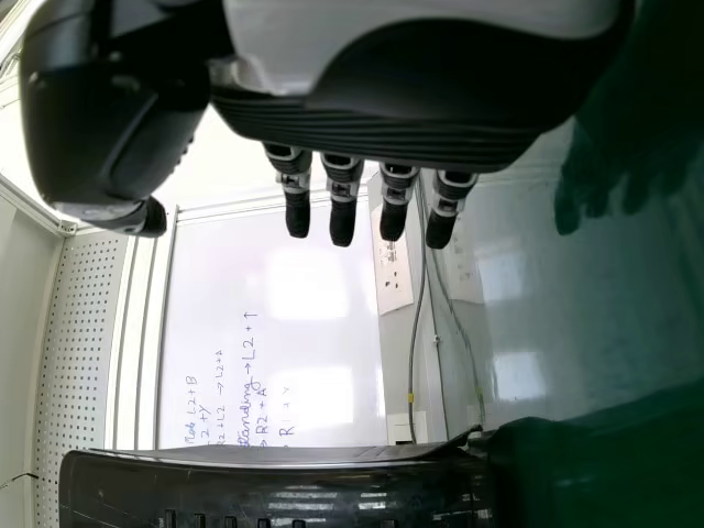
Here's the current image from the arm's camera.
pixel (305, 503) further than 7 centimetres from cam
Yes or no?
yes
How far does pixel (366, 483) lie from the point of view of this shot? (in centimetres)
about 17.2 centimetres
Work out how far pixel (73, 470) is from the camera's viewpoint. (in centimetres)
about 16.7 centimetres
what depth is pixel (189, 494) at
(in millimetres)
about 167 millimetres
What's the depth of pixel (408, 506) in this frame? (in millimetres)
about 164 millimetres
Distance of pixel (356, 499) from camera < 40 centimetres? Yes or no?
yes
